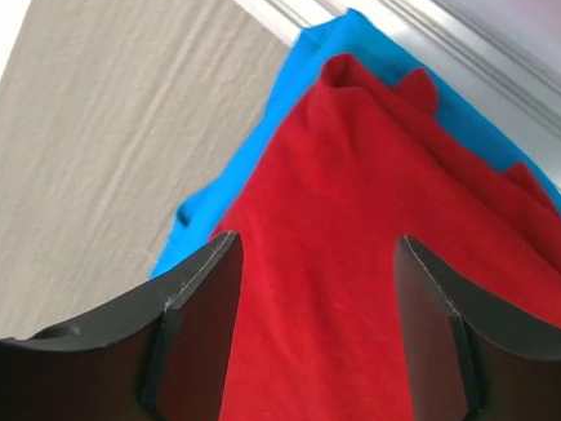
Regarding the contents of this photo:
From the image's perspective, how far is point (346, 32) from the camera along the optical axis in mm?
232

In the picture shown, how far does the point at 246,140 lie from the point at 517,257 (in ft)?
0.51

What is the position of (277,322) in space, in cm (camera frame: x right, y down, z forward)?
(-0.1, 5.5, 25.4)

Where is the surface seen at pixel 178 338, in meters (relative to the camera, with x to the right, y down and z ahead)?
(-0.017, 0.022, 0.090)

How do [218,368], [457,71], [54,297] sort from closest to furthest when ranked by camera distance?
[218,368]
[457,71]
[54,297]

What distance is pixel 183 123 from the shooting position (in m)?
0.33

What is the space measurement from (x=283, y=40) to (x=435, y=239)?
14.8 centimetres

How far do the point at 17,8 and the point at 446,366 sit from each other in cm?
42.8

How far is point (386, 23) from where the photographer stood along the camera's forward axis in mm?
281

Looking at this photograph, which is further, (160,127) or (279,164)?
(160,127)

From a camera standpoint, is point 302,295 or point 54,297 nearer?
point 302,295

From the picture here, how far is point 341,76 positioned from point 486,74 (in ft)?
0.31

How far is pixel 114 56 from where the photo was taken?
35.3 cm

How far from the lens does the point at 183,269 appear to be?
0.376 feet

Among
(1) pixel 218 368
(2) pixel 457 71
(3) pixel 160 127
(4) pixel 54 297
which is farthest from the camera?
(4) pixel 54 297

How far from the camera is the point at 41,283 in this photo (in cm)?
42.8

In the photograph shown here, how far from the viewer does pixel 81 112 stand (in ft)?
1.24

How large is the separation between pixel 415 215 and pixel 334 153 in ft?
0.15

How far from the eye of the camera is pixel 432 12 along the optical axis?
27.0cm

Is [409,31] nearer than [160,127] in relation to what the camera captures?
Yes

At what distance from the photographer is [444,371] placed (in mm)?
85

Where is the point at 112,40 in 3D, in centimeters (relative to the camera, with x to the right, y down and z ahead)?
(-11.5, -11.7, 35.1)

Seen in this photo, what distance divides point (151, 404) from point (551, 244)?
0.552ft
